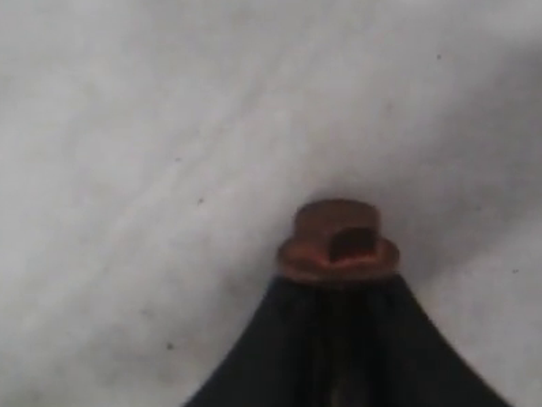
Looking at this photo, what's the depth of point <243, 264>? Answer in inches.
4.9 inches

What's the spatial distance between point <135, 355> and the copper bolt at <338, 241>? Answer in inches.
1.7 inches

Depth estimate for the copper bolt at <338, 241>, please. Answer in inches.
4.4 inches

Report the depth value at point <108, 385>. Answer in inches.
5.0 inches

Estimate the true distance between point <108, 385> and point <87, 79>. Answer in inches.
2.1 inches

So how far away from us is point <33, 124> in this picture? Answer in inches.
4.5 inches

